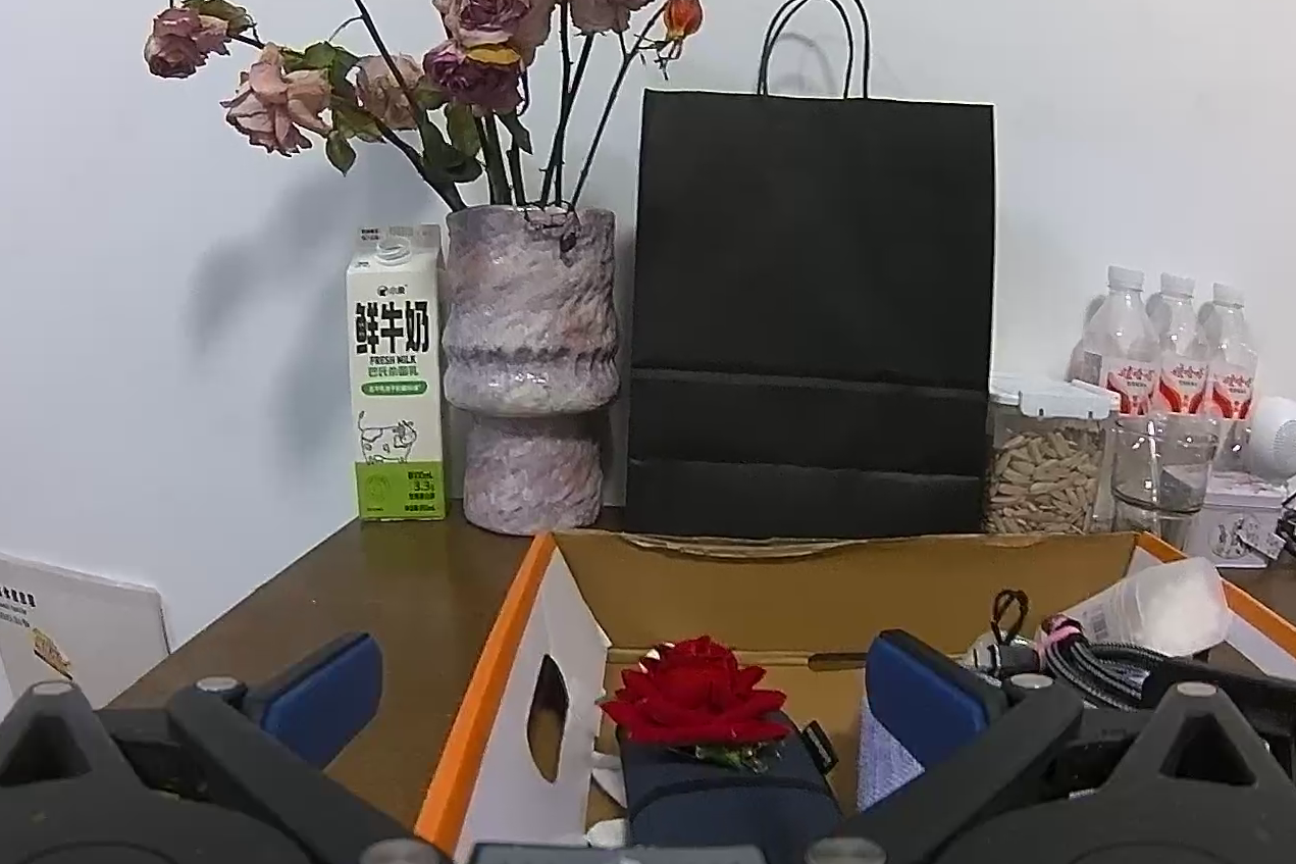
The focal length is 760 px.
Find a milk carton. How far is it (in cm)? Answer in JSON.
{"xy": [390, 274], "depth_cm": 55.5}
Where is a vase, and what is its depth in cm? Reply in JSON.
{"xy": [531, 329], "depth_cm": 51.9}
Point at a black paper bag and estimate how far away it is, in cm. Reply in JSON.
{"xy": [815, 243], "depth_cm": 49.9}
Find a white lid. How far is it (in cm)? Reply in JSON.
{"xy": [1047, 399], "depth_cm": 48.4}
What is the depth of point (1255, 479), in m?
0.486
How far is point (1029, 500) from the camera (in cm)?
51.2
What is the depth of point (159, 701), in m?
0.310
